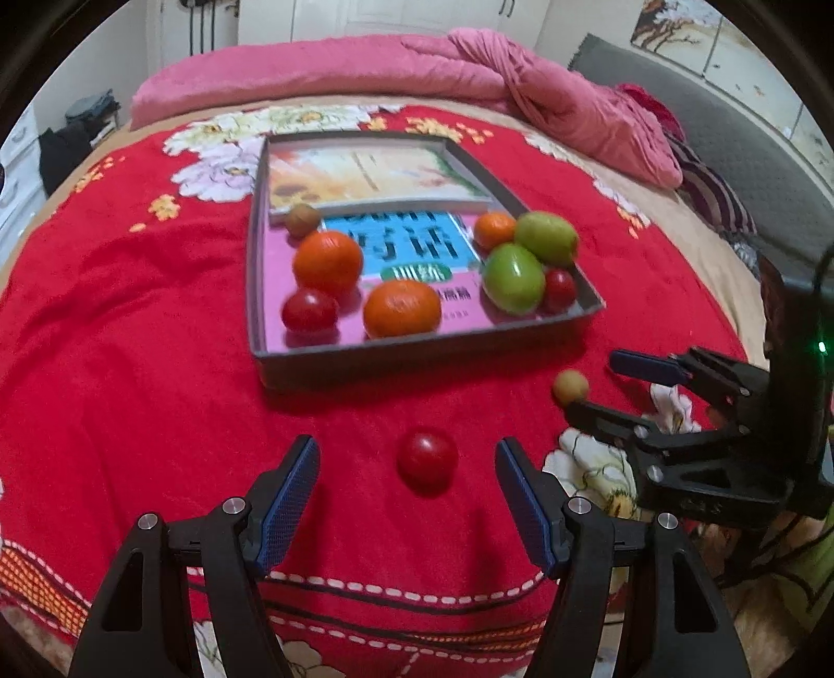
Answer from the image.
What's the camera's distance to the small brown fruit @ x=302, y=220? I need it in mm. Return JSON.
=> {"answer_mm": 202}
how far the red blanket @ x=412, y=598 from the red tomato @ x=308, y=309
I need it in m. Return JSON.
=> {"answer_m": 0.148}
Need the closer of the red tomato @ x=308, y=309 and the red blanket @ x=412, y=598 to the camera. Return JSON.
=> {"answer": "red blanket"}
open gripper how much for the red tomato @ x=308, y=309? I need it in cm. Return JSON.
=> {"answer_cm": 2.9}
